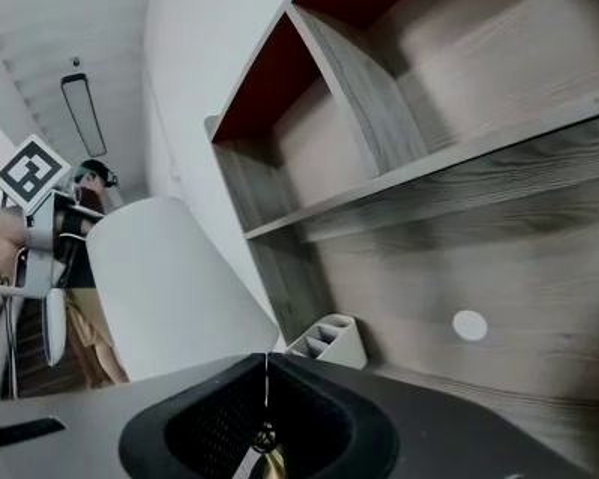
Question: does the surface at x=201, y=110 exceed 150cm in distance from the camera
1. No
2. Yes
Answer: 1.

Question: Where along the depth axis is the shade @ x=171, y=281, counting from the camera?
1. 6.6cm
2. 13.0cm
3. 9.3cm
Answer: 2.

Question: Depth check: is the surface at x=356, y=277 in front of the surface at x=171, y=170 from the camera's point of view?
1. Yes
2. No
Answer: 1.

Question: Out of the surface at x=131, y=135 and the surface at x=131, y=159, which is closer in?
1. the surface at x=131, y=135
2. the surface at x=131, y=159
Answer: 1.

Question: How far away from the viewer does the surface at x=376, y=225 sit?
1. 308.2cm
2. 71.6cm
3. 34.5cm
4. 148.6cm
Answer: 3.

